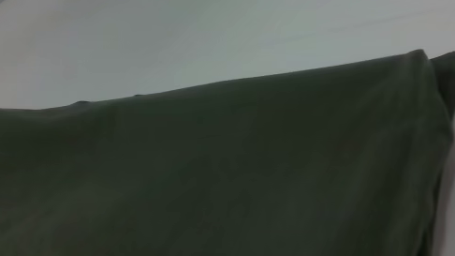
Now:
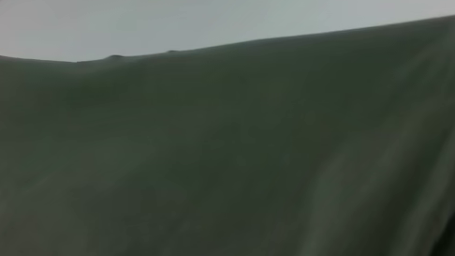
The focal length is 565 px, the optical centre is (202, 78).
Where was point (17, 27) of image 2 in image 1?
out of view
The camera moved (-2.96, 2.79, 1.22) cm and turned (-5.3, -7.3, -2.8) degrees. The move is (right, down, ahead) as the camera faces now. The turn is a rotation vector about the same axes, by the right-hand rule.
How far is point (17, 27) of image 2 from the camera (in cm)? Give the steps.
Match in image 1: out of view, so can't triangulate
Estimated depth ≈ 76.2 cm
